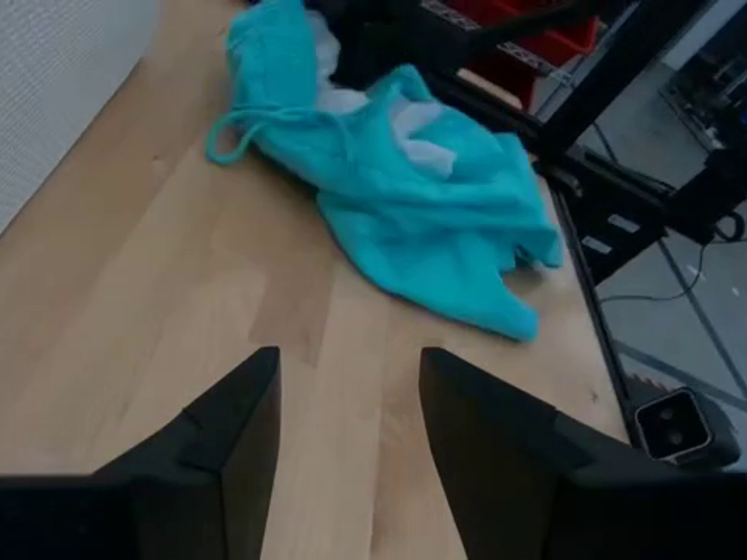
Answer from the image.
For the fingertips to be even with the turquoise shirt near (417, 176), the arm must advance twenty-six centimetres.
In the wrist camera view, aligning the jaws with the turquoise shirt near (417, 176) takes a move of seven centimetres to the right and one centimetre up.
